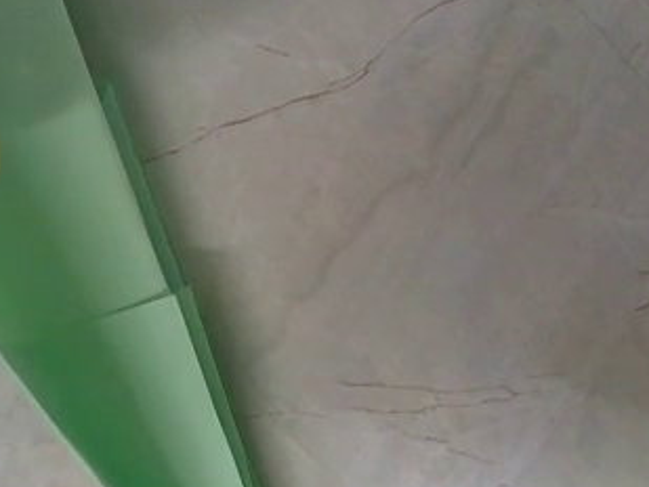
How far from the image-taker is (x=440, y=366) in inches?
5.09

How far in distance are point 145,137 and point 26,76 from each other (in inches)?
1.03

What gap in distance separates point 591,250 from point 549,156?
15 mm

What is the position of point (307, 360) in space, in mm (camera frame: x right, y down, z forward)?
(-3, 20, 144)

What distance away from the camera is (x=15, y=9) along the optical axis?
0.541 ft

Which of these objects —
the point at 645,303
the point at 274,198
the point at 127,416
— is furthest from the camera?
the point at 127,416

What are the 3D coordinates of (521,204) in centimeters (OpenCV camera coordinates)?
(2.9, -0.6, 12.0)

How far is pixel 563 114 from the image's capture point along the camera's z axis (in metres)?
0.115

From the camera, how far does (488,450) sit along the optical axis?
4.94 inches

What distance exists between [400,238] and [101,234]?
0.063m

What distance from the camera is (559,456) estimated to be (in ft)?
0.391

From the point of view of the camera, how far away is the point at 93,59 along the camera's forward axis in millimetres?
167

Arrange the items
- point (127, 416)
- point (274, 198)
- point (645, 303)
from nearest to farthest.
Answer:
point (645, 303) → point (274, 198) → point (127, 416)

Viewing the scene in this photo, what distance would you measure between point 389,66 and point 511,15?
21mm

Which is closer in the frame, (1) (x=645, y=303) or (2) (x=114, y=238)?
(1) (x=645, y=303)

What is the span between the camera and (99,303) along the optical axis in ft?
0.542

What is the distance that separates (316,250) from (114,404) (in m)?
0.058

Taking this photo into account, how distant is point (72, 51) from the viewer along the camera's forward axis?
16.1 cm

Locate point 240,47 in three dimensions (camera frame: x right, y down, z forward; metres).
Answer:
(-0.014, -0.033, 0.147)

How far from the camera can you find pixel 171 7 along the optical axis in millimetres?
154

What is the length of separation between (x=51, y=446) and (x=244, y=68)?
0.096m

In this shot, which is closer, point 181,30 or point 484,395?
point 484,395
